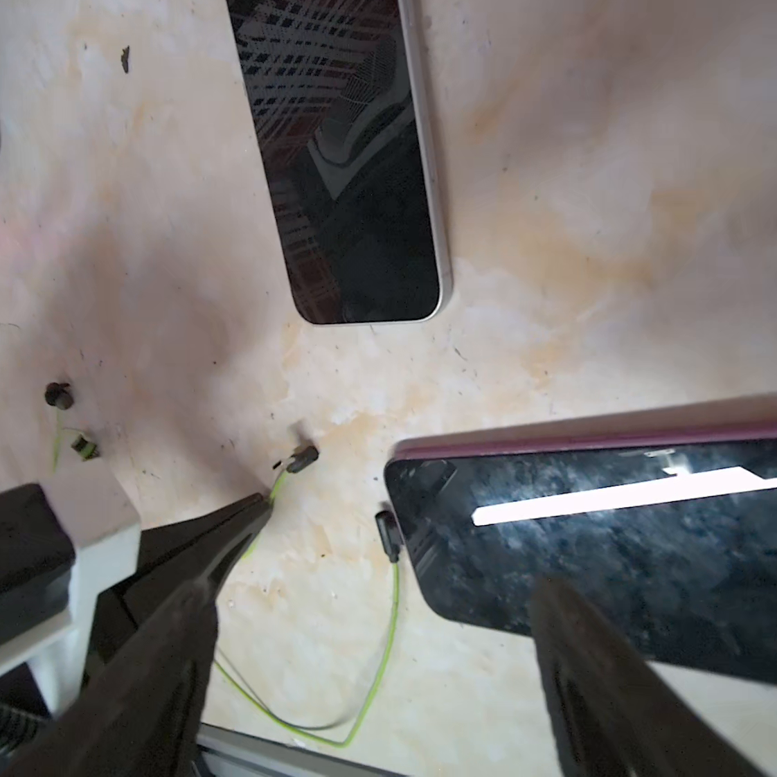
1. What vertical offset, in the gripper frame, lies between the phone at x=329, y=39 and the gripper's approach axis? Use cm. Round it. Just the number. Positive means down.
-11
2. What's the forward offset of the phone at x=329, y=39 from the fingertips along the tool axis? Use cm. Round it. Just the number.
12
